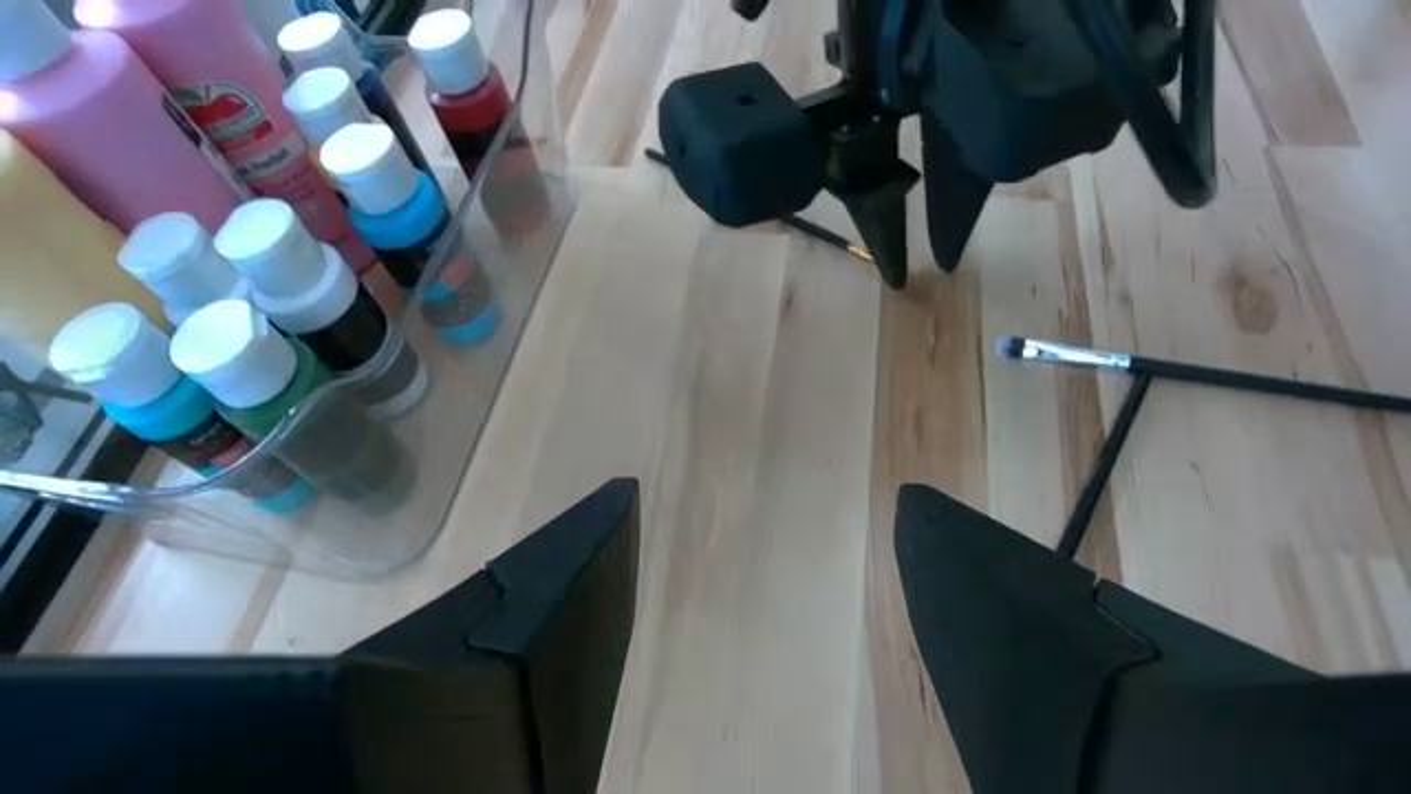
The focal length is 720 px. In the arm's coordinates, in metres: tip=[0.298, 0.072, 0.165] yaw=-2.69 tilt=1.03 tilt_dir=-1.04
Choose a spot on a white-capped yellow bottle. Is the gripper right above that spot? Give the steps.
White-capped yellow bottle: at (60, 274)
Where the gripper would land: (804, 758)
Error right in the picture ~ -0.221 m
Error up in the picture ~ 0.117 m
Picture right, in the arm's axes = (cos(yaw), sin(yaw)) = (cos(-2.69), sin(-2.69)) = (-0.900, -0.436)
Picture up, in the arm's axes = (-sin(yaw), cos(yaw)) = (0.436, -0.900)
Move = error right * picture right + error up * picture up = -0.221 * (-0.900, -0.436) + 0.117 * (0.436, -0.900) = (0.250, -0.009) m
Target = tip + move = (0.298, 0.072) + (0.250, -0.009) = (0.548, 0.063) m
Length of the move = sqrt(0.250**2 + (-0.009)**2) = 0.250 m
Lined up (within 0.02 m)? 0.250 >= 0.02, so no
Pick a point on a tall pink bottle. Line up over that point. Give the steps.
Tall pink bottle: at (91, 113)
Where the gripper would land: (804, 758)
Error right in the picture ~ -0.209 m
Error up in the picture ~ 0.159 m
Picture right, in the arm's axes = (cos(yaw), sin(yaw)) = (cos(-2.69), sin(-2.69)) = (-0.900, -0.436)
Picture up, in the arm's axes = (-sin(yaw), cos(yaw)) = (0.436, -0.900)
Move = error right * picture right + error up * picture up = -0.209 * (-0.900, -0.436) + 0.159 * (0.436, -0.900) = (0.257, -0.052) m
Target = tip + move = (0.298, 0.072) + (0.257, -0.052) = (0.555, 0.020) m
Length of the move = sqrt(0.257**2 + (-0.052)**2) = 0.262 m
Lined up already (within 0.02 m)? 0.262 >= 0.02, so no
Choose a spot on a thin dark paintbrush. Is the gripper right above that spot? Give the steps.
Thin dark paintbrush: at (825, 234)
Where the gripper would land: (804, 758)
Error right in the picture ~ 0.029 m
Error up in the picture ~ 0.222 m
Picture right, in the arm's axes = (cos(yaw), sin(yaw)) = (cos(-2.69), sin(-2.69)) = (-0.900, -0.436)
Picture up, in the arm's axes = (-sin(yaw), cos(yaw)) = (0.436, -0.900)
Move = error right * picture right + error up * picture up = 0.029 * (-0.900, -0.436) + 0.222 * (0.436, -0.900) = (0.071, -0.212) m
Target = tip + move = (0.298, 0.072) + (0.071, -0.212) = (0.369, -0.140) m
Length of the move = sqrt(0.071**2 + (-0.212)**2) = 0.224 m
Lined up (within 0.02 m)? 0.224 >= 0.02, so no
